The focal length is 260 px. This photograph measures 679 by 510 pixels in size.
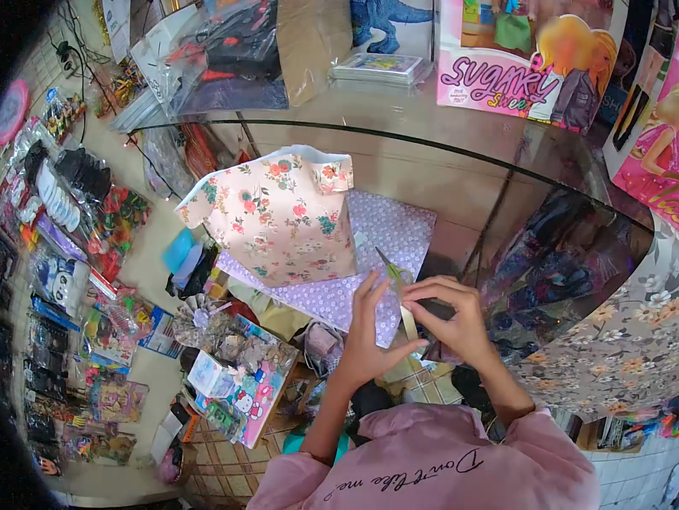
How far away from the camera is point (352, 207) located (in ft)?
2.089

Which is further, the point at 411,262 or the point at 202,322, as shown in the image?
the point at 202,322

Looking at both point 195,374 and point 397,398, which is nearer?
point 195,374

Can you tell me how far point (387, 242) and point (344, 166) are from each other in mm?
312

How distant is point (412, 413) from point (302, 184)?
0.457 m

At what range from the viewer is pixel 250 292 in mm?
1107

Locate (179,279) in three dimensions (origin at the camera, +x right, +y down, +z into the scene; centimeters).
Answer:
(-83.6, 12.6, 117.0)

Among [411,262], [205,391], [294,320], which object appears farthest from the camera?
[294,320]

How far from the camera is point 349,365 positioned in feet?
1.056

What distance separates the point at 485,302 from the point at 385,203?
0.373 meters

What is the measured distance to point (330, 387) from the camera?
33.4 centimetres

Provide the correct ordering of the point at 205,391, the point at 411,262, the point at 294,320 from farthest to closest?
the point at 294,320
the point at 205,391
the point at 411,262

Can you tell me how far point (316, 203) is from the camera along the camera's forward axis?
1.186 ft

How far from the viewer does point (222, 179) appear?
34.6 centimetres

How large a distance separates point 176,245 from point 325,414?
1269 mm

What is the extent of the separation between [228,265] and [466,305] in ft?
1.951

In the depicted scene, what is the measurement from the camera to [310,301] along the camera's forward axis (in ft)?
1.835

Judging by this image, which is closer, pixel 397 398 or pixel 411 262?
pixel 411 262

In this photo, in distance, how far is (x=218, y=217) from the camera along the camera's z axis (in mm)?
379

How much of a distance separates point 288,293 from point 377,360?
31.9cm

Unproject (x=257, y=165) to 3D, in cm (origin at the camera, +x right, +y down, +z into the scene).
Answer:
(-11.6, -12.2, 33.4)

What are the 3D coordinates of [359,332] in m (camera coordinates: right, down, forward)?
(0.024, 0.097, 0.317)

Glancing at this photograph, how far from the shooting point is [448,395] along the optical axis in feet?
3.911
